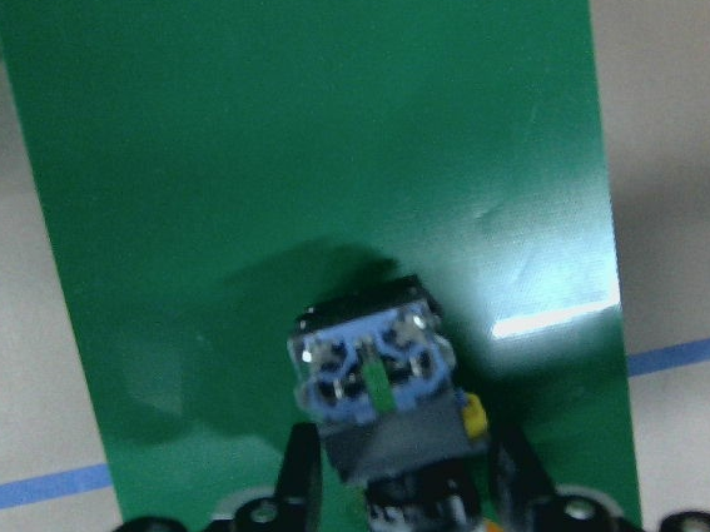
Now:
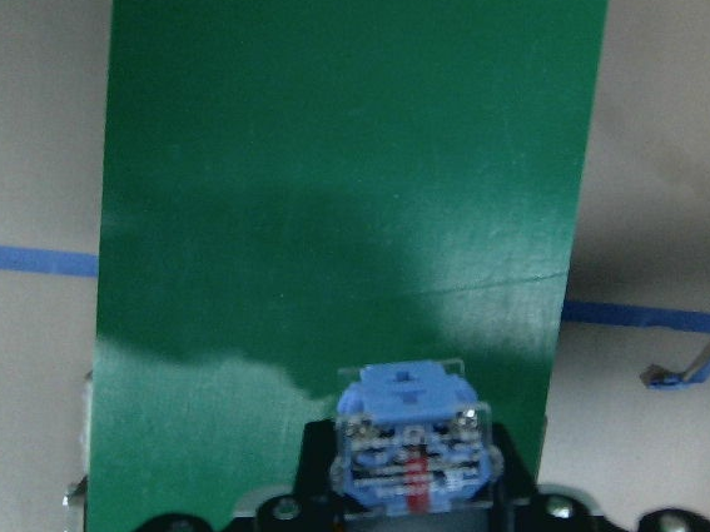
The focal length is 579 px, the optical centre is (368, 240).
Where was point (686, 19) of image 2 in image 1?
[671, 28]
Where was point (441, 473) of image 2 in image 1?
moved
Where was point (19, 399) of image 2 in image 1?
out of view
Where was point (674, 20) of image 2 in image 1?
[658, 34]
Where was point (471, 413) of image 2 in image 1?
moved
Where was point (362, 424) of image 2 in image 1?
moved
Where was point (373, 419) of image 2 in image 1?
moved
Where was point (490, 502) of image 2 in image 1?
on the gripper
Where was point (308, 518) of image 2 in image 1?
on the gripper
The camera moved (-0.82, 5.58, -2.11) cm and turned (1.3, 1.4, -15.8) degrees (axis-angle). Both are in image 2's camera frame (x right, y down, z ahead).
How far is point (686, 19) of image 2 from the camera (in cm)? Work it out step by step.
Same point in image 1: (671, 28)
Lens distortion: small
With the camera's turn undone = (671, 28) rotated by (-1.3, -1.4, 15.8) degrees = (695, 132)
Shift in y = 132 − 19 = 113 px
Pixels from centre = 132 − 240 = -108 px
Depth = (focal length × move down − pixels from centre × move ahead) ÷ shift = (579 × 5.58 − (-108) × (-2.11)) ÷ 113 = (3230.82 − 227.88) ÷ 113 = 3002.94 ÷ 113 = 26.6 cm
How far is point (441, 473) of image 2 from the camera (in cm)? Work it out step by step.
Same point in image 1: it moved, so can't triangulate
Depth ≈ 13.2 cm
